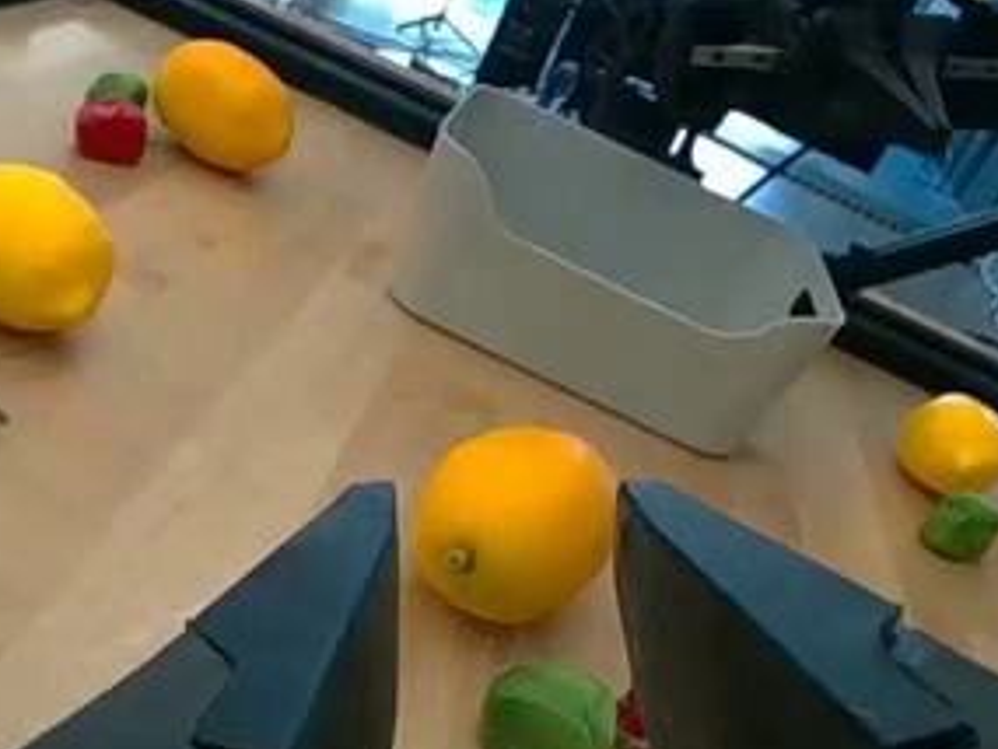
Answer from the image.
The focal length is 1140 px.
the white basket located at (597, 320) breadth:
177 mm
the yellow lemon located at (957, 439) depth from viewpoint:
553 mm
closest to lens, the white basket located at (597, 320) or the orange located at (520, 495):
the orange
